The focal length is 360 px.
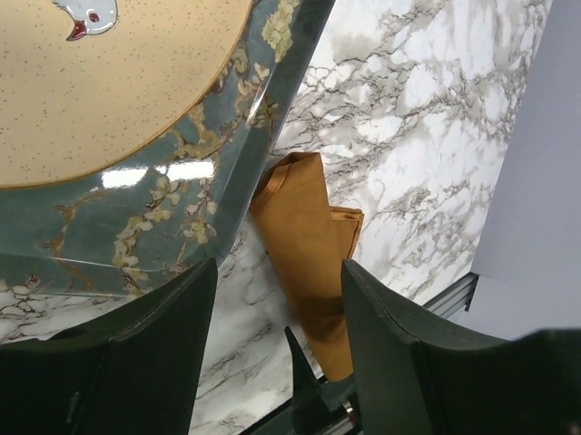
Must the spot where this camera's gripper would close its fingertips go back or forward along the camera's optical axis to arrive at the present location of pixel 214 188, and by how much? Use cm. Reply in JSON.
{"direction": "forward", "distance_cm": 7.7}

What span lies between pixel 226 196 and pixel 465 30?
35.4 centimetres

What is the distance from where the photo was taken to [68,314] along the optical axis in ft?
0.625

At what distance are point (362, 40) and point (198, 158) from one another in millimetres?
173

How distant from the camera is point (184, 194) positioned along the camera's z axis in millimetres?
212

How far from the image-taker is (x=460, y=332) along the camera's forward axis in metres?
0.074

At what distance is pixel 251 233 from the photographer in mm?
268

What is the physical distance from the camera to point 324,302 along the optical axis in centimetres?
31.1

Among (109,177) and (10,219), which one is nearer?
(10,219)

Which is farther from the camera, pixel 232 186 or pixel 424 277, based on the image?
pixel 424 277

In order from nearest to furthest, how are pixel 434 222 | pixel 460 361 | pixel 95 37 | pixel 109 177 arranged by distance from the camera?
pixel 460 361, pixel 95 37, pixel 109 177, pixel 434 222

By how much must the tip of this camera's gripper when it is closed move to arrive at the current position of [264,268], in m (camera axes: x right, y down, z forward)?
(-0.017, 0.020, 0.142)

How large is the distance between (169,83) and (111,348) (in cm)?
13.1

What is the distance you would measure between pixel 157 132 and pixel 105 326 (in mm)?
102

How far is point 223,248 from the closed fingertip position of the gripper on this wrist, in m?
0.089

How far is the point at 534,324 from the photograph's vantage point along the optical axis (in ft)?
2.337

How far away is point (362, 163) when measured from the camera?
0.340 metres

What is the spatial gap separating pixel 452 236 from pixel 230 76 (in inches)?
19.91

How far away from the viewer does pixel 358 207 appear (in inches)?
14.18

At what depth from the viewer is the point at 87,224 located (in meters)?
0.179

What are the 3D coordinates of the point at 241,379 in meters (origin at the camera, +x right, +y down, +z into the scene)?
(-0.046, 0.141, 0.316)

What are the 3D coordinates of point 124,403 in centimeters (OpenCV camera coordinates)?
(-3.3, 3.6, 7.0)

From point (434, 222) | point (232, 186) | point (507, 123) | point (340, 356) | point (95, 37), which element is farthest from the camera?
point (507, 123)

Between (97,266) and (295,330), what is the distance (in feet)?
0.698

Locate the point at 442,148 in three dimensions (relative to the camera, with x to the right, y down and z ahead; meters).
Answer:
(0.193, -0.095, 0.457)

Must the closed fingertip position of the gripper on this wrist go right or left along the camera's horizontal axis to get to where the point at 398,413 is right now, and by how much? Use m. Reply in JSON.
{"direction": "right", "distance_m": 0.028}

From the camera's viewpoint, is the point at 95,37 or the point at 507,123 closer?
the point at 95,37
